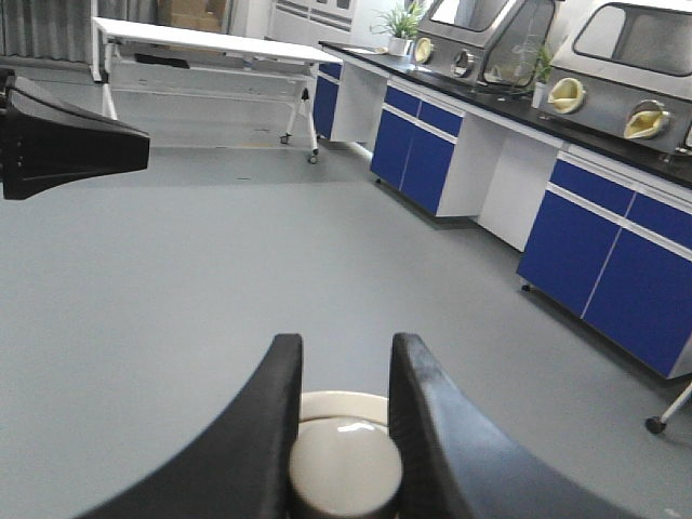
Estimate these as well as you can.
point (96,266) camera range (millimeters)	2080
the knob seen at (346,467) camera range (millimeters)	89
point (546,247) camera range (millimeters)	2362
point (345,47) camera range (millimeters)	3991
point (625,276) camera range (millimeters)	2054
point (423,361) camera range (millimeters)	108
